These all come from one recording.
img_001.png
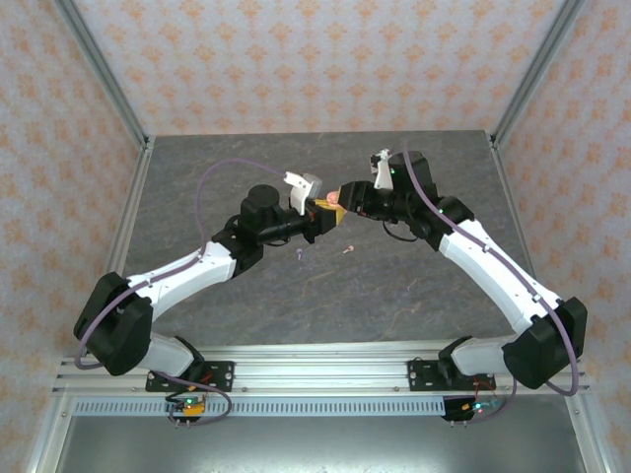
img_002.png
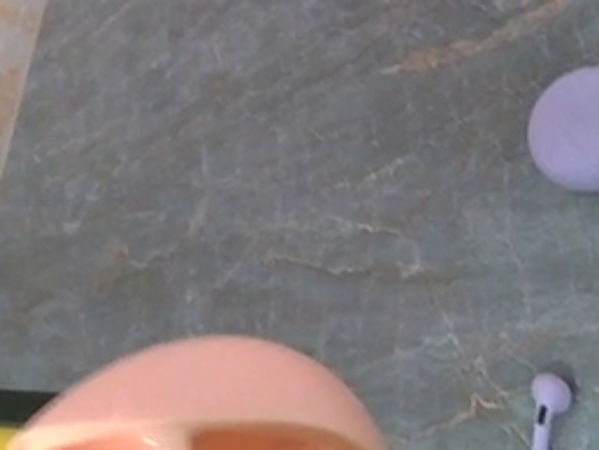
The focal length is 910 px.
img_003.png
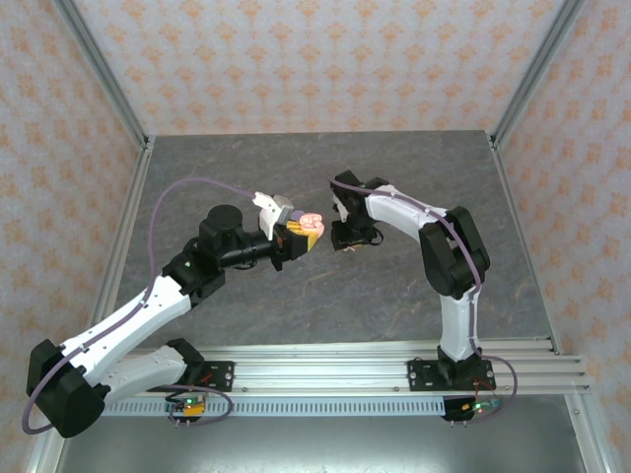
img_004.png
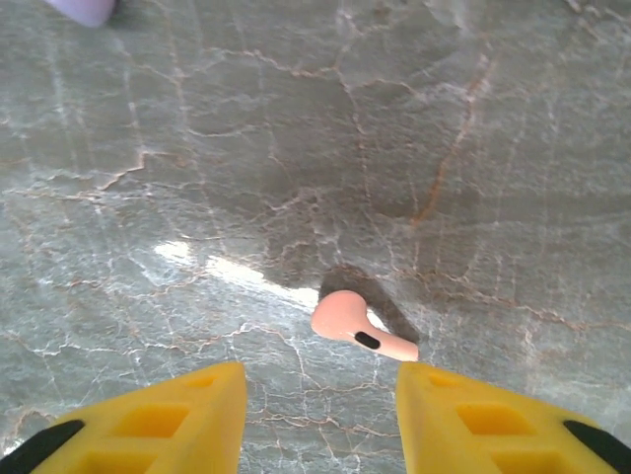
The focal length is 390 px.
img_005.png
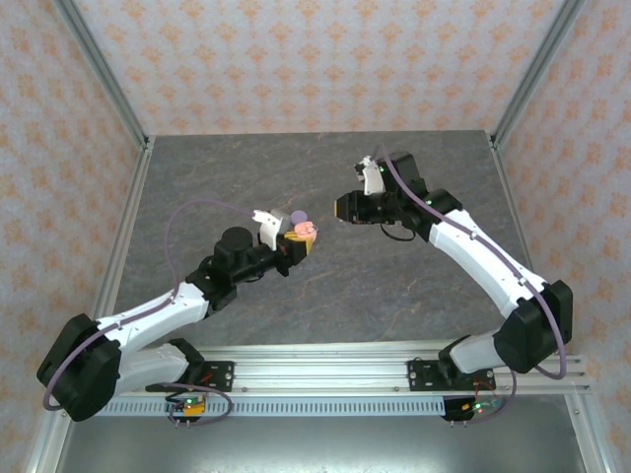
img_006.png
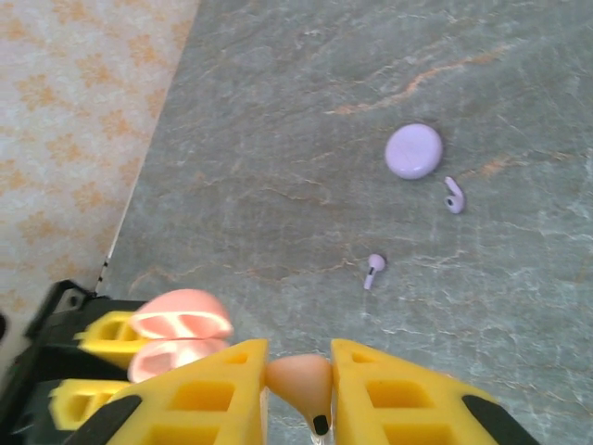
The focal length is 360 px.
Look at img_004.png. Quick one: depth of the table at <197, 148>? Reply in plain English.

About 104mm.

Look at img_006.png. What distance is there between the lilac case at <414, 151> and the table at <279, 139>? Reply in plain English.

About 183mm apart.

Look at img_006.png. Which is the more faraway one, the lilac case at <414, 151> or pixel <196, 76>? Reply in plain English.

I think pixel <196, 76>.

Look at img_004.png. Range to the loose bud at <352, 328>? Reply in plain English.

Roughly 104mm from the viewpoint.

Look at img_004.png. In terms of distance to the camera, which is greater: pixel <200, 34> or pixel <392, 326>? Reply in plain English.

Pixel <392, 326> sits farther back.

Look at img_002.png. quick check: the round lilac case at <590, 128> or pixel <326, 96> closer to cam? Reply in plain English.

Looks like the round lilac case at <590, 128>.

